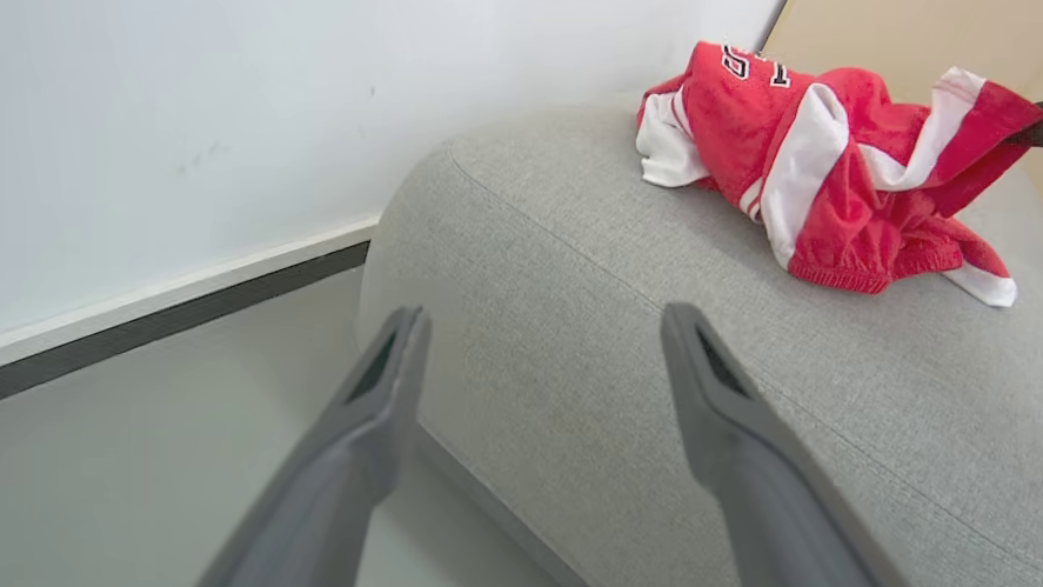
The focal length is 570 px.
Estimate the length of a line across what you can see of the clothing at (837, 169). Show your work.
Actual size ≈ 14.7 cm
Endpoints: (826, 285), (847, 69)
Size in the image = √((847 − 826)² + (285 − 69)²) = 217 px
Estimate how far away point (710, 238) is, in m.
0.398
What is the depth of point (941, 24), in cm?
119.5
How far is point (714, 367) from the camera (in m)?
0.091
